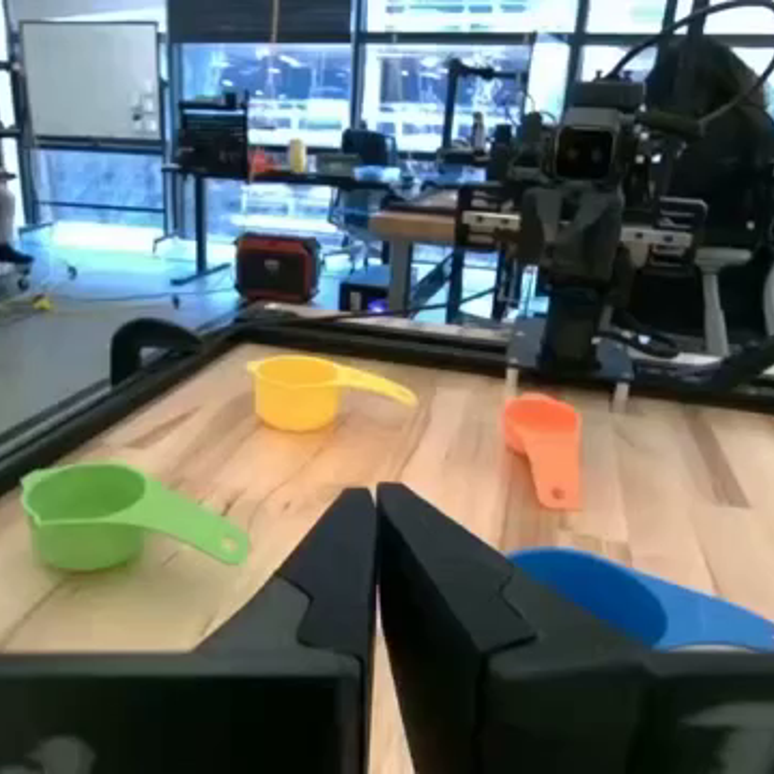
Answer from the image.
### Is it left or right that the light blue cup at (665, 613) needs to move in order to be horizontally centred in the image?
a) right
b) left
b

### Someone wants to drag the light blue cup at (665, 613) to the handle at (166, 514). Do they drag it right or left in the picture?
a) right
b) left
b

### in this photo, which way does the green cup at (91, 529) have to slide to end up at the light blue cup at (665, 613): right or left?
a) left
b) right
b

### Retreating from the light blue cup at (665, 613): gripper down or up in the image?
a) down
b) up
b

